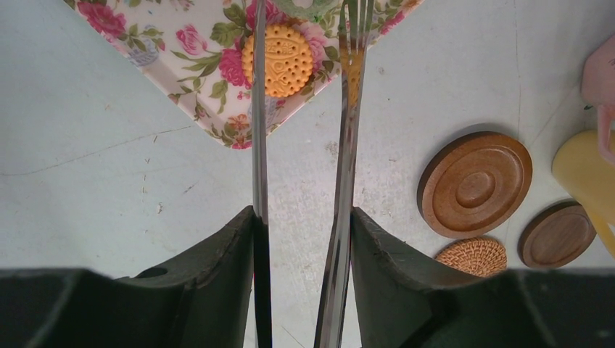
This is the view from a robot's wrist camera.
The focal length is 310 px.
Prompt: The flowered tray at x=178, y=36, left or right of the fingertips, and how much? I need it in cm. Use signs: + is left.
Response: 8.4

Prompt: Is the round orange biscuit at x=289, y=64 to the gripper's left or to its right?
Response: left

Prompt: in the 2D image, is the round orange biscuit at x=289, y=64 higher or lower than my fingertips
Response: Higher

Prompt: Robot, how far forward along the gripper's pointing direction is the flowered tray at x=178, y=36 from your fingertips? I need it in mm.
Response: 120

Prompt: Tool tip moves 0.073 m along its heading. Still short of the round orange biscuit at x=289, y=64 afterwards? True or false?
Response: True

